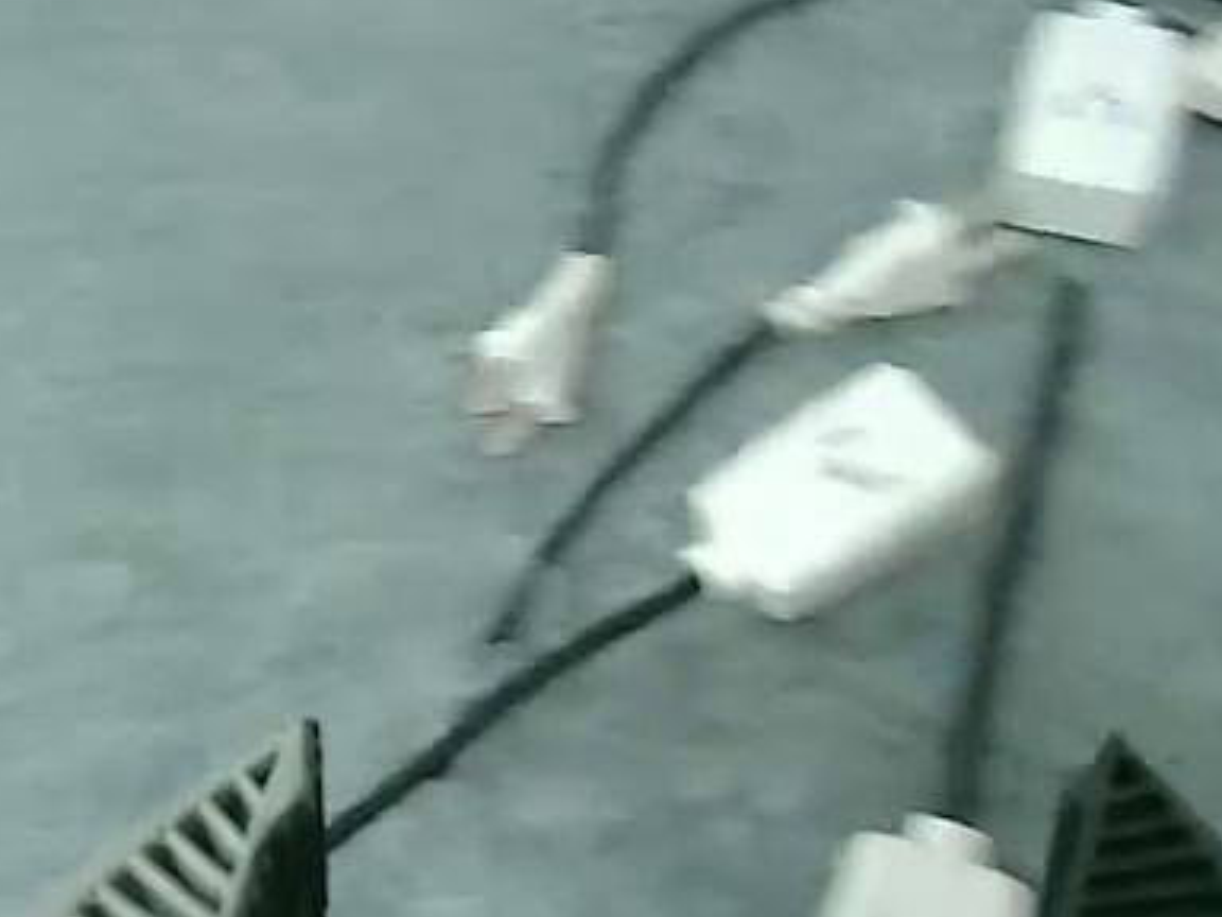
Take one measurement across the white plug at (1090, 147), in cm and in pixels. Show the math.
Real span ≈ 5.5 cm
Opposite edges: (1071, 237), (1120, 7)
Span in the image = √((1120 − 1071)² + (237 − 7)²) = 235 px
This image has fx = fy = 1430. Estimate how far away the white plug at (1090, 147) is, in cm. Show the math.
Depth = focal length × real span ÷ span in the image = 1430 × 5.5 ÷ 235 = 33.5 cm
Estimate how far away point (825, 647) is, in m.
0.280
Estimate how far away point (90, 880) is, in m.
0.099
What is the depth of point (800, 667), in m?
0.278
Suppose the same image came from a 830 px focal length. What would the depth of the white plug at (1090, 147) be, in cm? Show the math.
Depth = focal length × real span ÷ span in the image = 830 × 5.5 ÷ 235 = 19.4 cm
